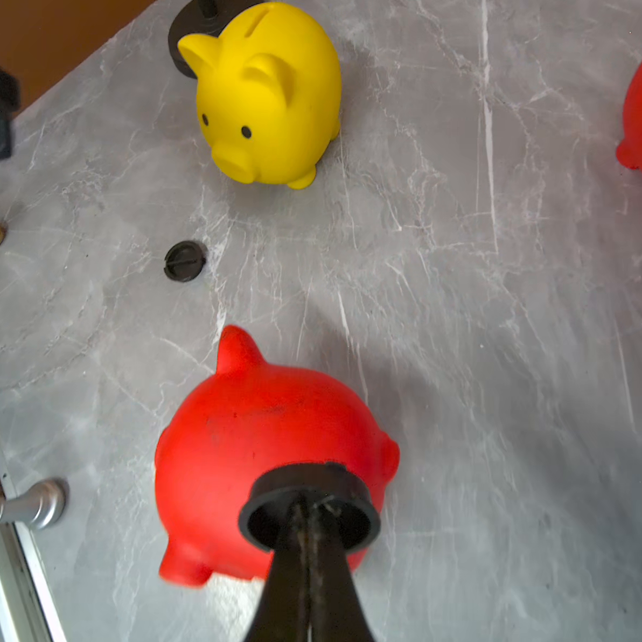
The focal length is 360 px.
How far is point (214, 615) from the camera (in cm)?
22.3
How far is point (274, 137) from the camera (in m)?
0.243
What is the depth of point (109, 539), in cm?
25.2
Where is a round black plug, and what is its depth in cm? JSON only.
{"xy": [280, 493], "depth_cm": 8.6}
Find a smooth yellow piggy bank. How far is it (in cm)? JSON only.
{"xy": [270, 95], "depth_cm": 22.6}
